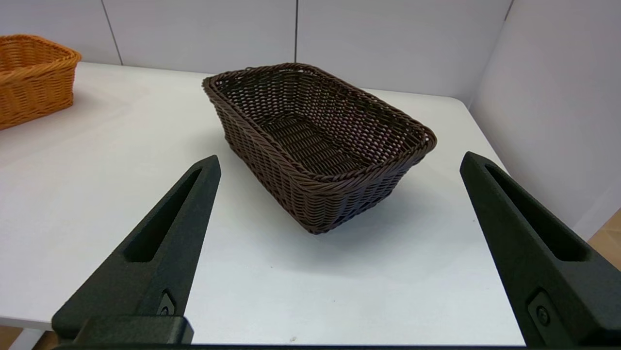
Prompt: How far apart are point (460,121) and point (435,88) in real space, point to point?
a. 16.2 cm
b. 6.1 cm
c. 3.7 cm
d. 9.9 cm
Response: d.

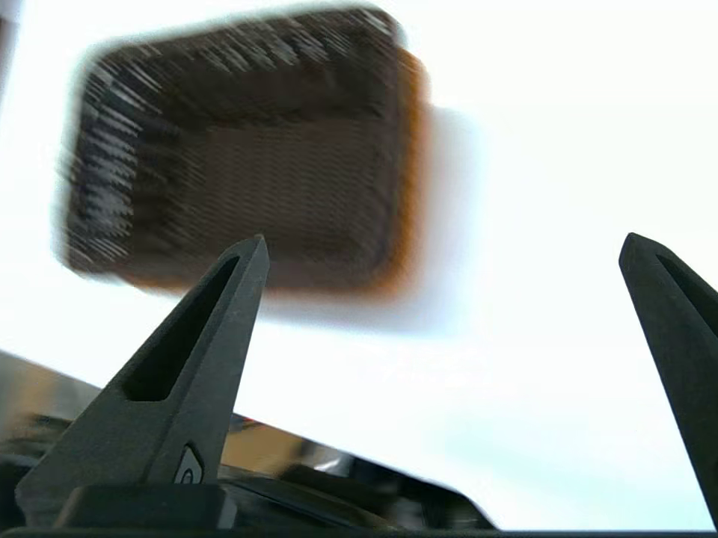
Prompt: How far apart are point (521,175) and point (508,98) in real space, point to point?
a. 5.9 cm
b. 20.7 cm
c. 38.9 cm
d. 11.1 cm
Response: a.

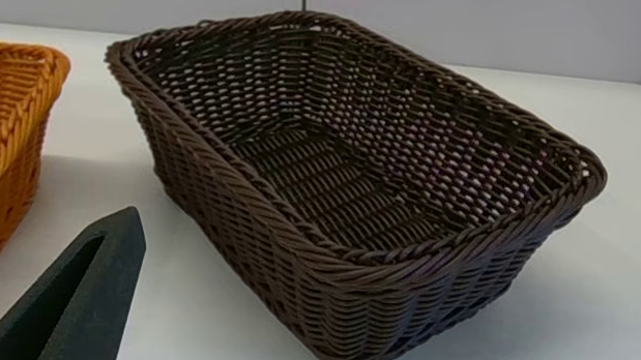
Prompt: How far apart are point (316,177) and point (454,132) in real space, point to point?
a. 16.2 cm
b. 10.8 cm
Response: b.

